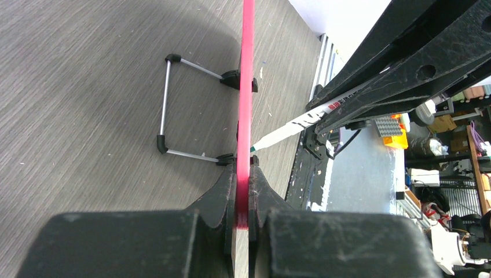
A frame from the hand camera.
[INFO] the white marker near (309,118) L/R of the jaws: right
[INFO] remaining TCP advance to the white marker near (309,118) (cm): 4.7
